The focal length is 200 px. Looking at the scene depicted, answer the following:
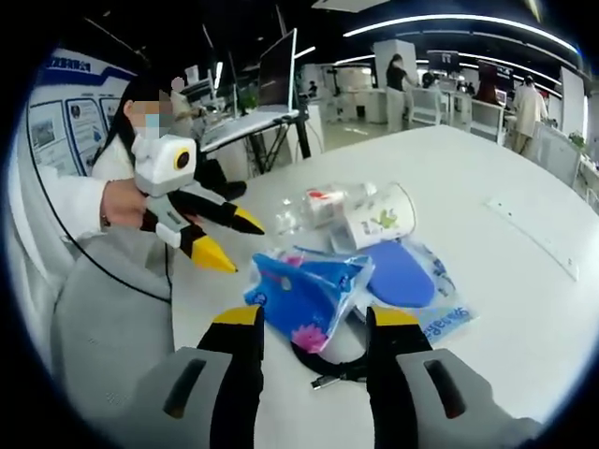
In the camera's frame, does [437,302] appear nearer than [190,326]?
Yes

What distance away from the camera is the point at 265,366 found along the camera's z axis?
159 mm

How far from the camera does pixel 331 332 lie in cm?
13.7

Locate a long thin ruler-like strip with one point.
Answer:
(530, 235)

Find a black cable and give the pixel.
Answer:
(328,367)

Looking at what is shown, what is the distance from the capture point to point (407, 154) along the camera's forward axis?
1.646ft

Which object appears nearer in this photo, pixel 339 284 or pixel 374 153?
pixel 339 284

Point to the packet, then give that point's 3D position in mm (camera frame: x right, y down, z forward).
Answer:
[304,297], at (-5, 81, 189)

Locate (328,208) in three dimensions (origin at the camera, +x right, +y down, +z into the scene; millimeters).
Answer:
(29, -15, 292)

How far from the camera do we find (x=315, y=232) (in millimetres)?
311

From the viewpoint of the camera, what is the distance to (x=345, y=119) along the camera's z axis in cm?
431.2

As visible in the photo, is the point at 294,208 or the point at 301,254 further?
the point at 294,208

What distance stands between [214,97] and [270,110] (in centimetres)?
442.1

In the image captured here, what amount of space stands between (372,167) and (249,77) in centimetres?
512.1

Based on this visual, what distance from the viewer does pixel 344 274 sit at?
179 millimetres

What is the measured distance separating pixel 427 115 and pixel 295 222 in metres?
2.73

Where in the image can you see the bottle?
[323,206]

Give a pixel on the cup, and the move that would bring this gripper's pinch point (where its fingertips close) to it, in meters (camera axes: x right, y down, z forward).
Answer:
[379,218], offset (0.069, -0.055, 0.090)

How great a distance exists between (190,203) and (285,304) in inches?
6.71

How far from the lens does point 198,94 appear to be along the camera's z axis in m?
3.37

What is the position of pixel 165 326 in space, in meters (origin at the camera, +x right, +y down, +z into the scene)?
(-0.215, 0.162, 0.202)

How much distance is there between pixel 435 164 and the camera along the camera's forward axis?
438mm

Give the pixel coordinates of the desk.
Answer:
[505,310]
